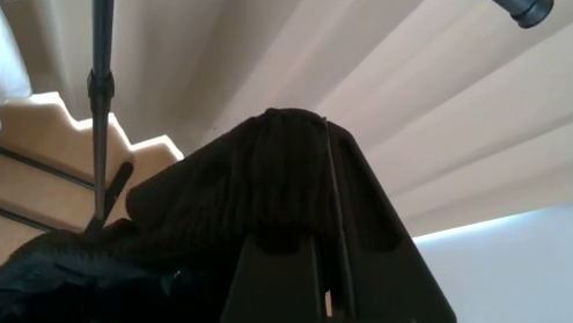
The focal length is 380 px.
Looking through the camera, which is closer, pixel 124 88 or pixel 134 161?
pixel 124 88

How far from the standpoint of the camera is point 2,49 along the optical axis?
2.401 ft

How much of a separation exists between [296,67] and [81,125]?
33.03 inches

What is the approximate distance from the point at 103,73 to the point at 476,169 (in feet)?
2.775

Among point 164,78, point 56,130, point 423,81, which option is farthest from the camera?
point 56,130

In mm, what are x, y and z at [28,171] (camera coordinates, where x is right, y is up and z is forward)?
(-782, -32, 1130)

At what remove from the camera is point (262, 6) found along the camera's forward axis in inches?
26.60

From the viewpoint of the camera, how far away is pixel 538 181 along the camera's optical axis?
0.893 meters

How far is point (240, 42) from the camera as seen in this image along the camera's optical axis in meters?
0.771

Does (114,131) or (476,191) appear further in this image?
(114,131)

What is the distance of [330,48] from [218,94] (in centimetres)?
34.6

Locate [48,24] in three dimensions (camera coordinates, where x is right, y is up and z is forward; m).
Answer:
(-0.527, 0.302, 0.815)

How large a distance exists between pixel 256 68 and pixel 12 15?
53.9 cm

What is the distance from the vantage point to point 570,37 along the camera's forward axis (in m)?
0.555

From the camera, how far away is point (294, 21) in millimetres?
669

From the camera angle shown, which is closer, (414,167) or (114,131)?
(414,167)

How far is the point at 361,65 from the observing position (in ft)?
2.406

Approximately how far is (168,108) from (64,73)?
0.281 metres

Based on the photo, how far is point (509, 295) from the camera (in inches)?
36.67

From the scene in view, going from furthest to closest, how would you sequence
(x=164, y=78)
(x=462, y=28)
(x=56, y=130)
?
(x=56, y=130), (x=164, y=78), (x=462, y=28)

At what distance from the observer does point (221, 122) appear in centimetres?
104.1

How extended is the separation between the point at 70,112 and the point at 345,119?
87.9 centimetres

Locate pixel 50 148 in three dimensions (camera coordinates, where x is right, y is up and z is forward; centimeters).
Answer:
(-74.6, 4.0, 117.9)
